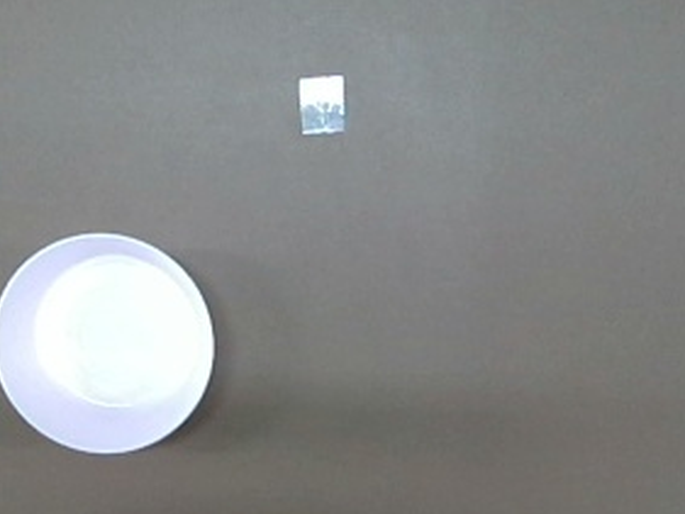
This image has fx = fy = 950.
**Question:** i need the depth for the spot at pixel (42, 459)
Don't use digits.
**Answer:** Fifty-four centimetres.

**Question:** Let me check the distance from the pink bowl seen at (103, 342) to the spot at pixel (42, 459). Don't use digits.
**Answer:** Eight centimetres.

**Question:** What is the distance between the camera and the pink bowl seen at (103, 342)? Don't use digits.
**Answer:** Fifty-four centimetres.

**Question:** How far are the spot at pixel (483, 47) and the spot at pixel (632, 412) from each other? Don't use digits.
**Answer:** Twenty-three centimetres.

